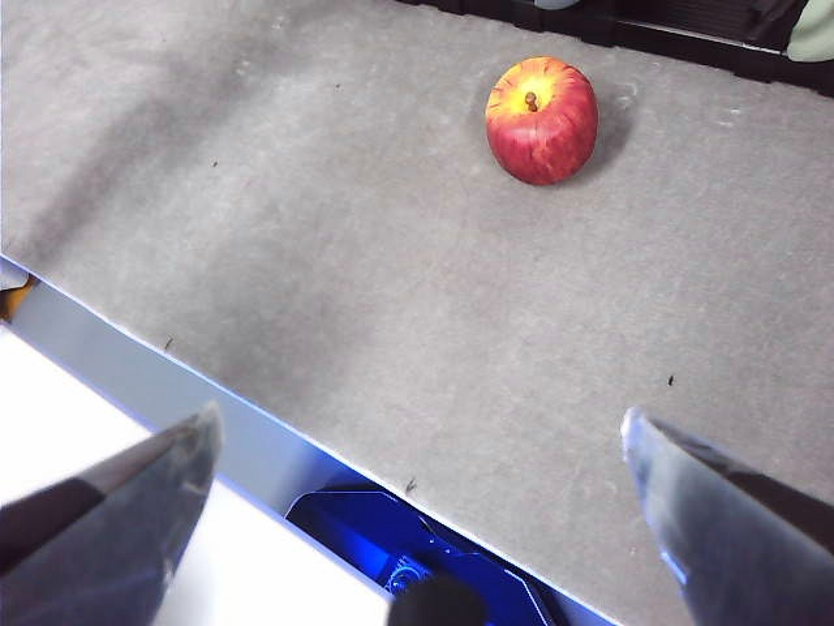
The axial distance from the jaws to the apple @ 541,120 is 24.9cm.
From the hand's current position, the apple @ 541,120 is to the right.
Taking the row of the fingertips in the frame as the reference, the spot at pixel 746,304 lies above it.
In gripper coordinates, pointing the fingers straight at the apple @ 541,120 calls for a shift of 6.8cm right and 5.2cm up.
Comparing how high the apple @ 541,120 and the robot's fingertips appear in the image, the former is higher.
